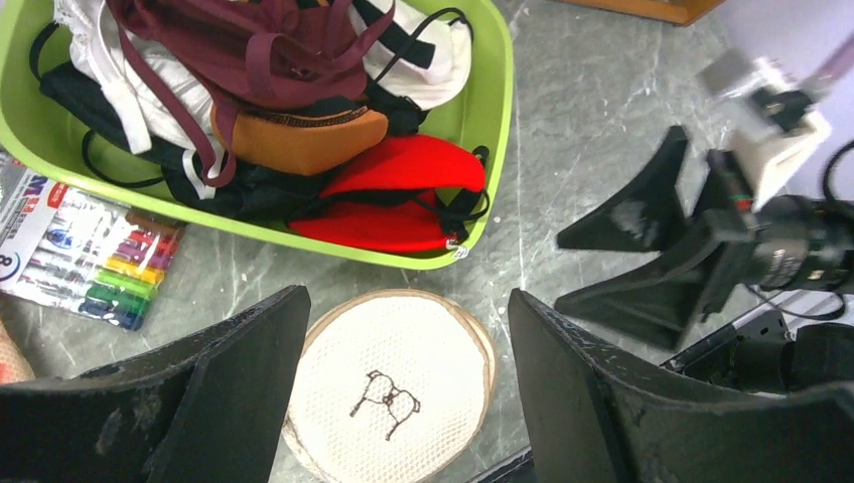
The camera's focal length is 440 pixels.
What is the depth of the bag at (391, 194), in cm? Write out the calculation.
True size ≈ 13.9 cm
Opposite edges: (320, 194), (486, 194)
Size in pixels = 486 − 320 = 166 px
Distance = focal length × true size / size in pixels = 440 × 13.9 / 166 = 36.8 cm
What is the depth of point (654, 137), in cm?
55.9
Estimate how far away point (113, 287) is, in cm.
32.7
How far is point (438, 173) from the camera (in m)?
0.324
